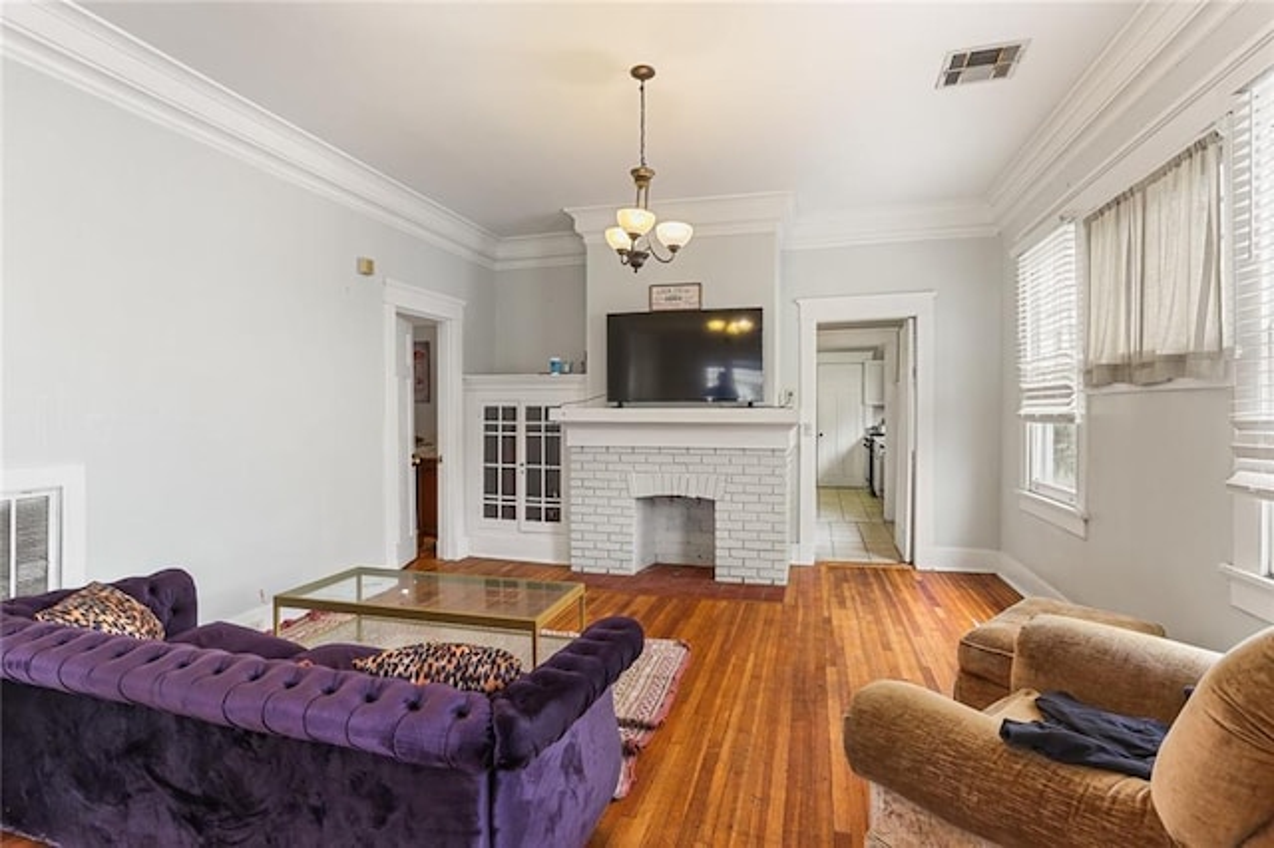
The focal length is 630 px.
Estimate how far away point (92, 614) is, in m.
1.930
